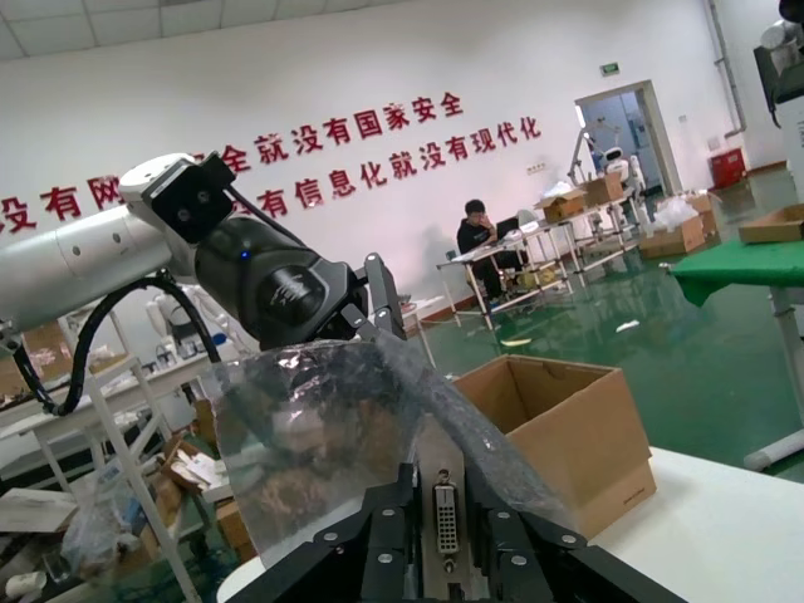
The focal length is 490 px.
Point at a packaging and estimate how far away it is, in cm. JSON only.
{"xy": [568, 415], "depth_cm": 55.1}
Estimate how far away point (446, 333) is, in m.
5.035
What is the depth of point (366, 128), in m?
5.167
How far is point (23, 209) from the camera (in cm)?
415.9
